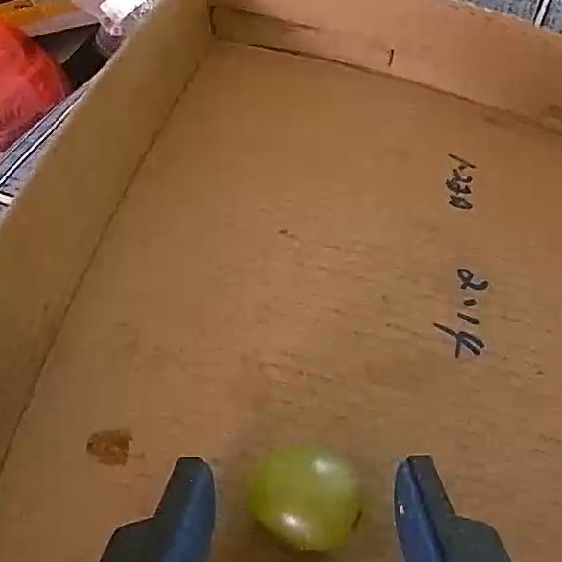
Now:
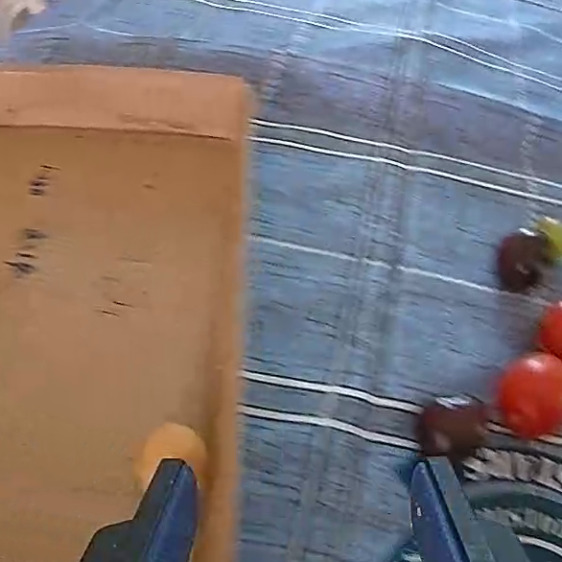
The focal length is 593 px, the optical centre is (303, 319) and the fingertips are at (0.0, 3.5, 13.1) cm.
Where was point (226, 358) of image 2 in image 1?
out of view
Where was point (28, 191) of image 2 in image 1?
[443, 197]
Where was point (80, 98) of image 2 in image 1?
[491, 60]
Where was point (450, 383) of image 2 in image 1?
out of view
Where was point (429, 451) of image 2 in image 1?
out of view
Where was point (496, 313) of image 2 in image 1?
out of view
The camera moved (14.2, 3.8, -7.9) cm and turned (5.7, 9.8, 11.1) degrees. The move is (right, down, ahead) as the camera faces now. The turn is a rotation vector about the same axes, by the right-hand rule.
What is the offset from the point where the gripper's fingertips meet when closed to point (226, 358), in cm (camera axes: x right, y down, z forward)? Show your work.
In image 1: out of view, so can't triangulate
Depth by eye ~ 20.8 cm
Right of the camera = (x - centre x) * depth / focal length = (226 - 303) * 20.8 / 593 = -2.7 cm
Down from the camera = (y - centre y) * depth / focal length = (358 - 319) * 20.8 / 593 = 1.4 cm
Offset = (right, down, depth) - fingertips = (-2.7, 1.4, 20.8) - (0.0, 3.5, 13.1) = (-2.7, -2.1, 7.7) cm
If I closed now, would that point be between the fingertips? no
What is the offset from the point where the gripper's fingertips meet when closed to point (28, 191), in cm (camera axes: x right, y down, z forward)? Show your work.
In image 1: (443, 197)
Lens distortion: too large to triangulate
Depth by eye ~ 26.7 cm
Right of the camera ~ -13.7 cm
Down from the camera ~ -6.4 cm
Offset = (right, down, depth) - fingertips = (-13.7, -6.4, 26.7) - (0.0, 3.5, 13.1) = (-13.7, -9.9, 13.6) cm
If I closed now, would that point be between the fingertips? no
